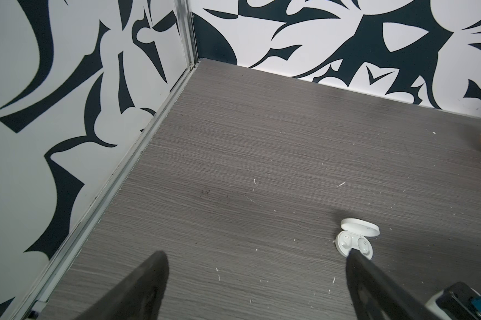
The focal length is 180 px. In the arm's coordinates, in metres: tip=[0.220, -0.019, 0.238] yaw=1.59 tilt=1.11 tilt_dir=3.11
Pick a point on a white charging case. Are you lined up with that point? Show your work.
White charging case: pixel (358, 229)
Going straight down, the gripper lands at: (238, 291)
Error right in the picture ≈ 0.202 m
Error up in the picture ≈ 0.080 m
Picture right, in the arm's axes = (cos(yaw), sin(yaw)) = (cos(1.59), sin(1.59)) = (-0.019, 1.000)
Picture up, in the arm's axes = (-sin(yaw), cos(yaw)) = (-1.000, -0.019)
Move = error right × picture right + error up × picture up = 0.202 × (-0.019, 1.000) + 0.080 × (-1.000, -0.019) = (-0.084, 0.200) m
Goal = tip + move = (0.220, -0.019) + (-0.084, 0.200) = (0.136, 0.181) m
Length of the move = √((-0.084)² + 0.200²) = 0.217 m
Lined up (within 0.02 m)? 0.217 ≥ 0.02, so no
